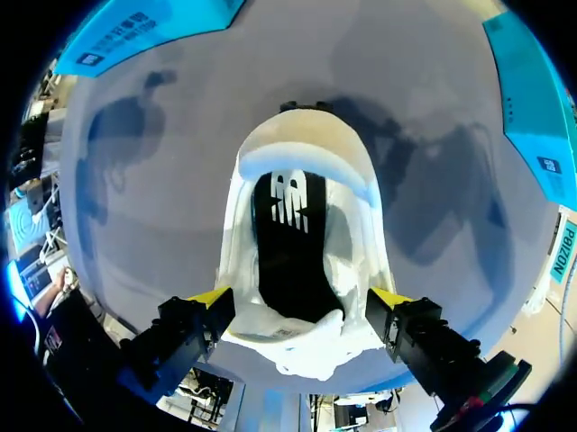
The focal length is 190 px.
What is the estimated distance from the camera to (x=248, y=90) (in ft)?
0.485

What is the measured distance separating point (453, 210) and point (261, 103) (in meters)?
0.248

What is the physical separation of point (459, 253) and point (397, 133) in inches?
7.40

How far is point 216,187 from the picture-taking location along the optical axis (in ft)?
0.587

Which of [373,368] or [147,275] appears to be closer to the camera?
[147,275]

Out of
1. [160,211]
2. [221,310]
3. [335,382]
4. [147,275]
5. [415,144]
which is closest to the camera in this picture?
[221,310]

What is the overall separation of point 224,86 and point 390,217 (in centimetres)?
22.1

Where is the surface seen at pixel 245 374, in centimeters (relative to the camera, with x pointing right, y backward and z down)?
(-11.9, -29.4, 32.9)

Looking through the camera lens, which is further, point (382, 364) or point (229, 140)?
point (382, 364)

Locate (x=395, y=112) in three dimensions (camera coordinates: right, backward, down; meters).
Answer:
(0.094, -0.150, -0.110)

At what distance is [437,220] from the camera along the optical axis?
183 mm

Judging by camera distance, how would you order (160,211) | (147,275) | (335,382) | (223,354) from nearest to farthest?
(160,211) → (147,275) → (223,354) → (335,382)

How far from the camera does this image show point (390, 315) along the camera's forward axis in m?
0.074

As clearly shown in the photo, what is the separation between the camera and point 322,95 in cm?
14.9

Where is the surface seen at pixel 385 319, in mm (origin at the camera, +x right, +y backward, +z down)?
(42, -79, 49)

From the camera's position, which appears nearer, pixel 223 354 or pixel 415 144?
pixel 415 144

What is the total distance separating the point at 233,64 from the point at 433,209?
27.0 centimetres

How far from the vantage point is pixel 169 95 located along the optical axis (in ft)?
0.474

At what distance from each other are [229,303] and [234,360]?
0.293 m

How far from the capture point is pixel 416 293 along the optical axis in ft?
0.707

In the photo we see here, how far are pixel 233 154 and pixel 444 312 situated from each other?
0.394 meters

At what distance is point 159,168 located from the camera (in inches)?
6.78

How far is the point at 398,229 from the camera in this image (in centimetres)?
18.8
